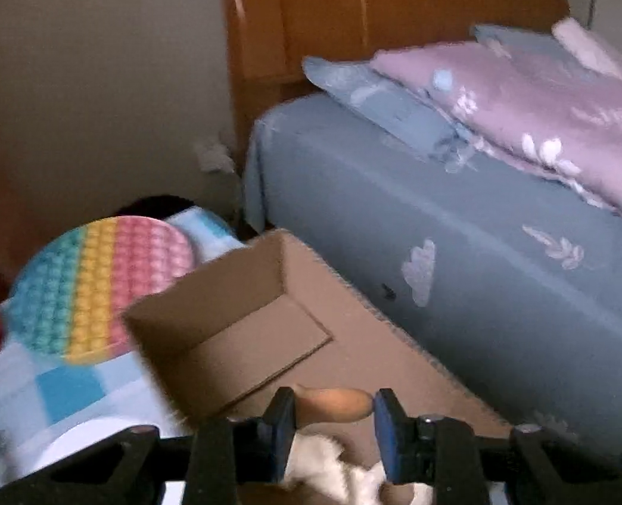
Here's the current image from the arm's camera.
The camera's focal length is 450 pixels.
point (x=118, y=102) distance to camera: 96.7 cm
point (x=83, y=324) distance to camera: 34.3 cm
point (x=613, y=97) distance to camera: 75.4 cm
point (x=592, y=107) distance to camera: 73.2 cm
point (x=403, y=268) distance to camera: 76.7 cm
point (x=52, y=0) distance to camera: 74.0 cm
